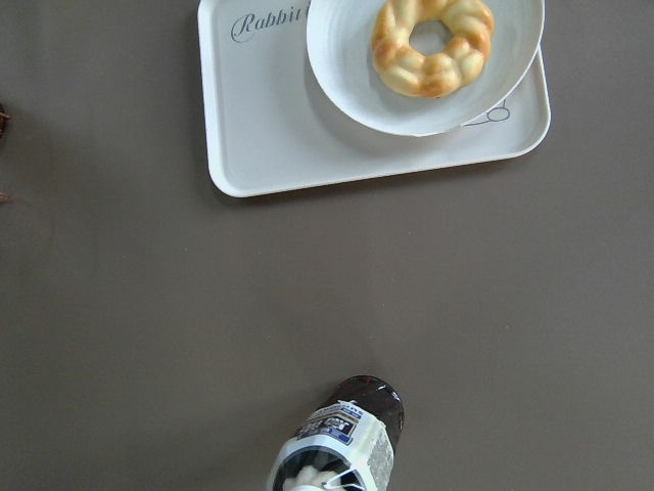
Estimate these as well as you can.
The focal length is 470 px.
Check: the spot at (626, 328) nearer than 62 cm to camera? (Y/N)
Y.

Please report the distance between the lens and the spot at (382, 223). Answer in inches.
16.6 in.

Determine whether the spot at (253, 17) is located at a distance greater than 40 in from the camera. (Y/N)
N.

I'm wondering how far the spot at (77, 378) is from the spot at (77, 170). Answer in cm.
21.7 cm.

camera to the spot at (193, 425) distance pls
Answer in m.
0.448 m.

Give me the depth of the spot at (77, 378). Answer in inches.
19.0 in.

